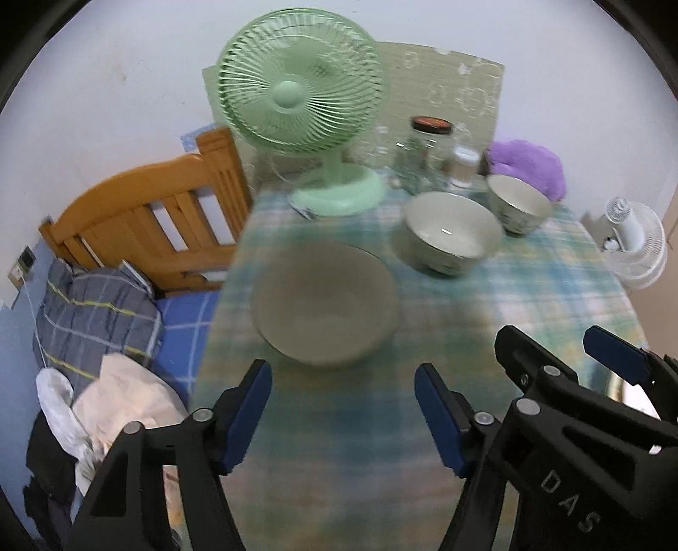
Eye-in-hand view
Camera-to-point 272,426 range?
21.8cm.
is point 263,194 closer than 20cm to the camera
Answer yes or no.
no
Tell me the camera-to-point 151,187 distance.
47.1cm or so.
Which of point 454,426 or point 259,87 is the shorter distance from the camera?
It looks like point 454,426 is nearer.
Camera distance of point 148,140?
Looks like 39.9cm.
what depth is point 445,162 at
36.9cm from the camera.
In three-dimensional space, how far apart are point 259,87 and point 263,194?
~26.7cm
